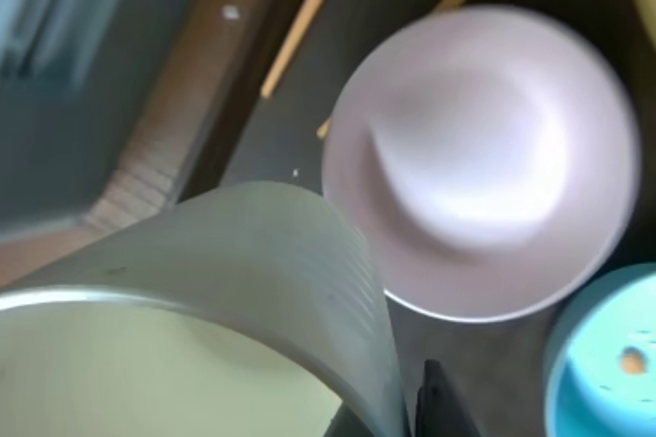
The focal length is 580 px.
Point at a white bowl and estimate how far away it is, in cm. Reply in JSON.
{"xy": [481, 161], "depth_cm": 26.3}
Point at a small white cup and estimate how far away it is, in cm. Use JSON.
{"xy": [101, 400], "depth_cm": 11.5}
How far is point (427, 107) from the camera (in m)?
0.258
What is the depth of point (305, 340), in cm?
7.3
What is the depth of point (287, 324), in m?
0.074
